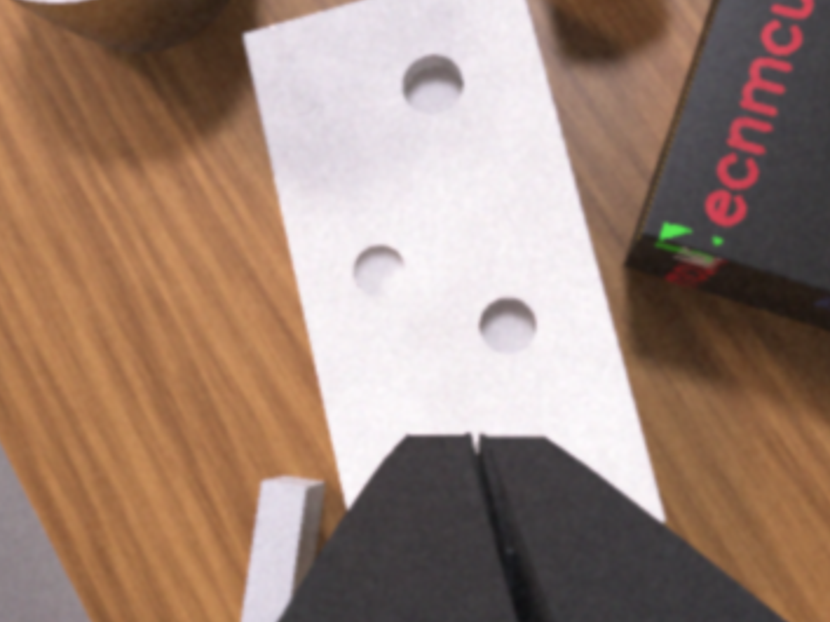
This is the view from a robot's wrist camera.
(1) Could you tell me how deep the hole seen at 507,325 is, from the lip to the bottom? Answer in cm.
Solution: Roughly 0.7 cm
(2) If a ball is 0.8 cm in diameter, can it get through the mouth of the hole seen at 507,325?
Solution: Yes
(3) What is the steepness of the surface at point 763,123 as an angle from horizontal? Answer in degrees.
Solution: Roughly 0°
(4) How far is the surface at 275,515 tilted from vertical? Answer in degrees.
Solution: Roughly 90°
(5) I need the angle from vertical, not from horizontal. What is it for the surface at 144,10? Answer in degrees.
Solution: Roughly 6°
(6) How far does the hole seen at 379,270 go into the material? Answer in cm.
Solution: Roughly 0.4 cm
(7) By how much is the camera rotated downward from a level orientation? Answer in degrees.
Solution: Roughly 81°
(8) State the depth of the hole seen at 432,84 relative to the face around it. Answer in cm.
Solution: Roughly 0.8 cm
